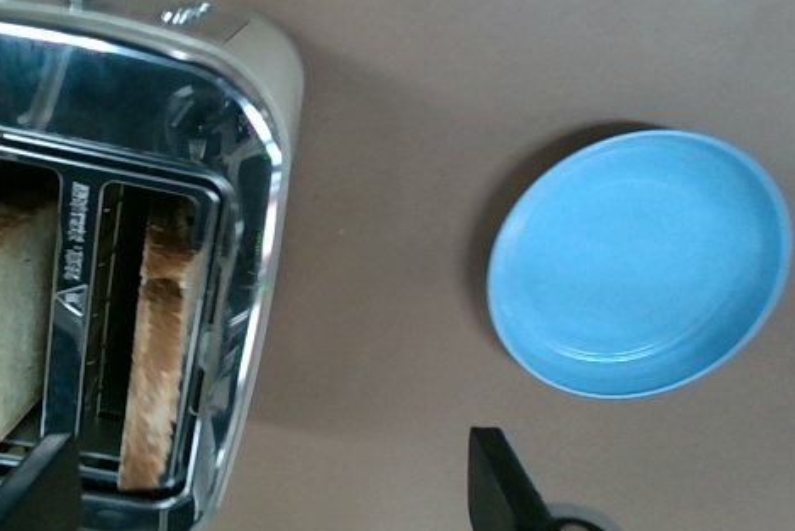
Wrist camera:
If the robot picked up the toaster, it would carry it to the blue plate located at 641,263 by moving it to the right in the frame.
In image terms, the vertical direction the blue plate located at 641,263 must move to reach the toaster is up.
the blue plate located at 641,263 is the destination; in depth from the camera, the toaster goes farther
